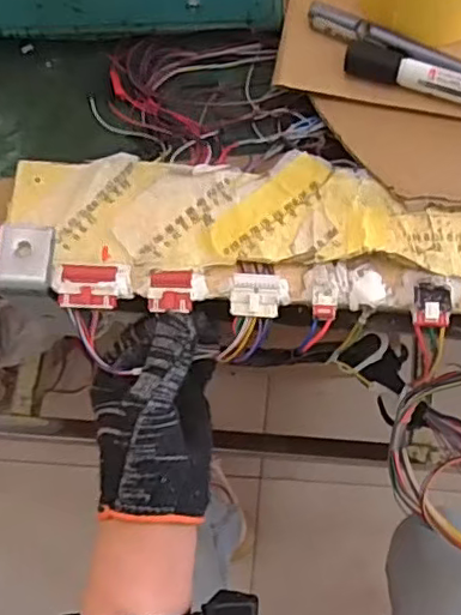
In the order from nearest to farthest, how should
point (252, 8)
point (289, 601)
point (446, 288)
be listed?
1. point (446, 288)
2. point (252, 8)
3. point (289, 601)

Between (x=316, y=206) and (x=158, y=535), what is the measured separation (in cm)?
21.4

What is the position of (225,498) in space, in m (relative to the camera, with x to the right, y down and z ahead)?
(-0.006, 0.299, 1.035)

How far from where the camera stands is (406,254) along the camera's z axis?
1.281ft

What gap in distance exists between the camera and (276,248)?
401 mm

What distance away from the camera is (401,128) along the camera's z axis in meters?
0.435

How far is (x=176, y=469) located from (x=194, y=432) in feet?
0.134

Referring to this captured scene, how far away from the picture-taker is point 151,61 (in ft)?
1.596

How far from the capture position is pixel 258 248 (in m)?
0.402

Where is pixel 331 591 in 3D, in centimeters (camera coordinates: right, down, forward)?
(17.0, 48.2, 108.0)

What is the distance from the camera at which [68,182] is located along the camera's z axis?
0.431 meters

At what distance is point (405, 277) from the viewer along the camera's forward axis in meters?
0.389

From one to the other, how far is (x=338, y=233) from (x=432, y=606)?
17.84 inches

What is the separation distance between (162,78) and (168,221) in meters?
0.114

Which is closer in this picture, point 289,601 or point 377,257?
point 377,257

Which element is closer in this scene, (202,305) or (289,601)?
(202,305)

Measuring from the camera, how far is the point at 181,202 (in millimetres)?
418

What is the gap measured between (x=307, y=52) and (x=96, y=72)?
14.0cm

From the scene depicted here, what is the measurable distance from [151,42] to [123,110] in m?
0.057

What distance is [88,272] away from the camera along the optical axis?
1.340 feet

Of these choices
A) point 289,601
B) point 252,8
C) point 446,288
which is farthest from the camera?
point 289,601

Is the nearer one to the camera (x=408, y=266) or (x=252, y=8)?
(x=408, y=266)

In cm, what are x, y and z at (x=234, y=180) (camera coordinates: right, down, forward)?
(0.4, -7.4, 41.9)
